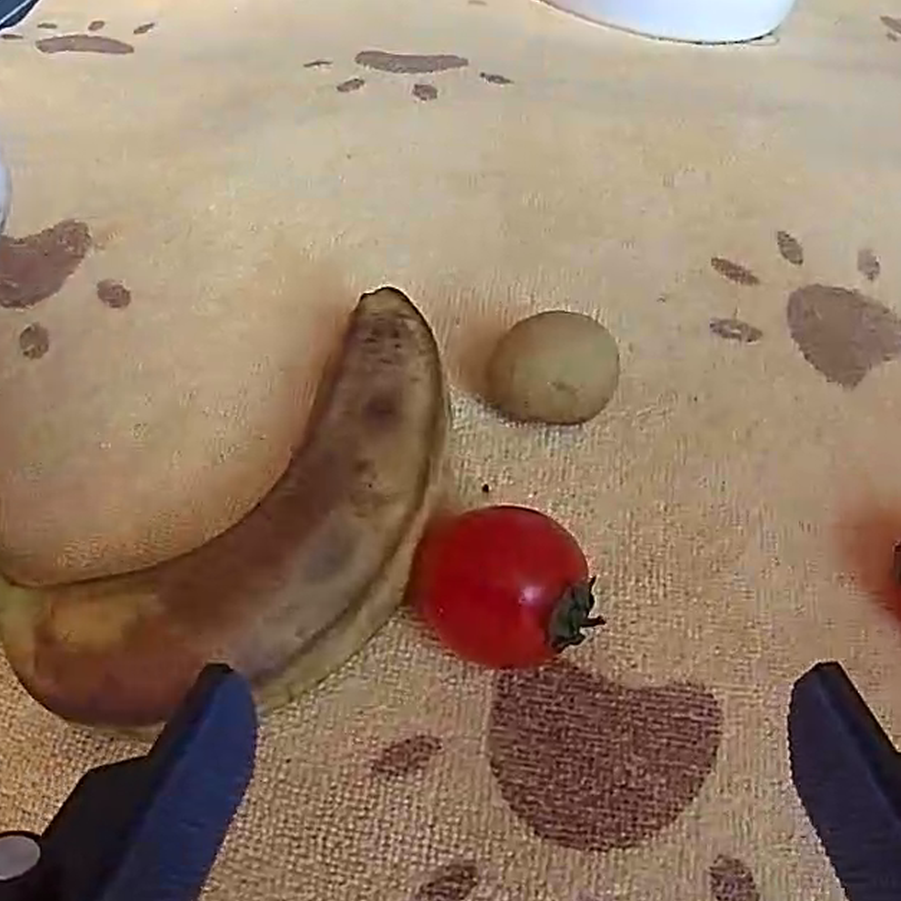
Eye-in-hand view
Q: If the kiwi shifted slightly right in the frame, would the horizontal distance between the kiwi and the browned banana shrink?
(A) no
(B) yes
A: (A)
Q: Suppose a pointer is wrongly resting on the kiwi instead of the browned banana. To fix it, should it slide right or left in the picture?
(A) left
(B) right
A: (A)
